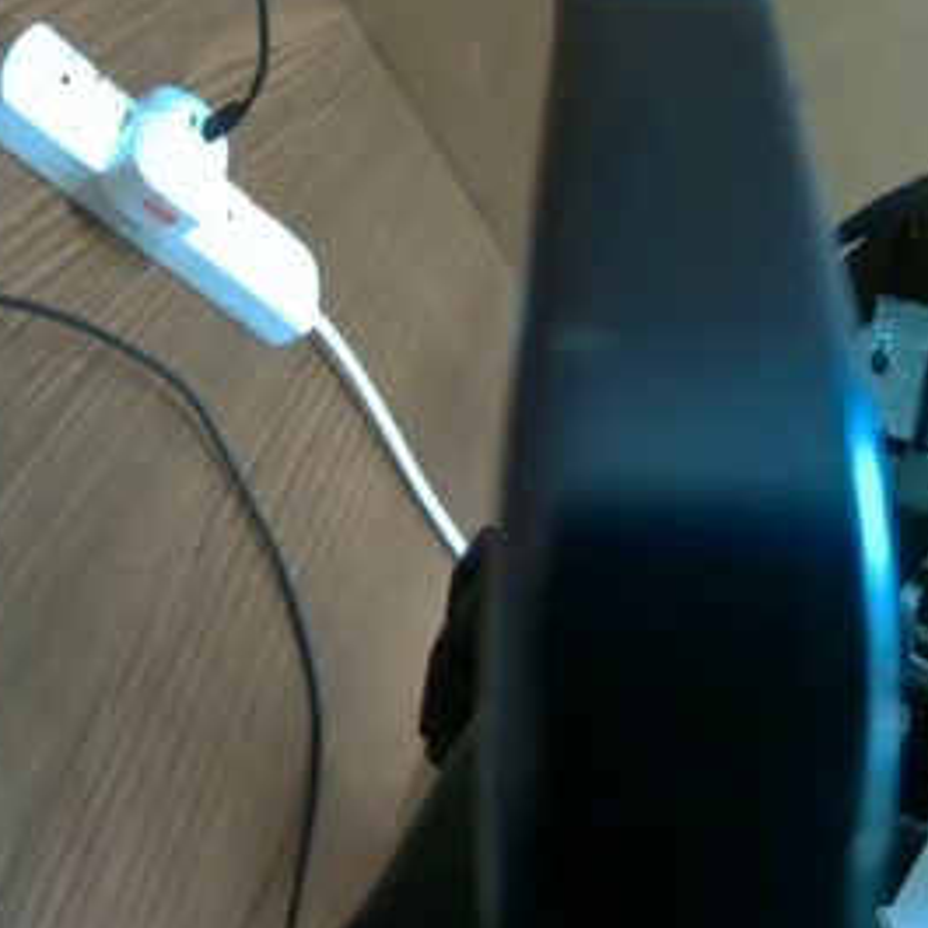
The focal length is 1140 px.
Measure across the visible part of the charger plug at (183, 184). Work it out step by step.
Actual span: about 19.6 cm
Edge pixels: (2, 52), (316, 281)
Span in the image = sqrt((316 - 2)^2 + (281 - 52)^2) = 389 px
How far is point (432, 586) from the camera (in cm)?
67.9
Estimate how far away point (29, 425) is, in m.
0.47
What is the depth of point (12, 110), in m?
0.49
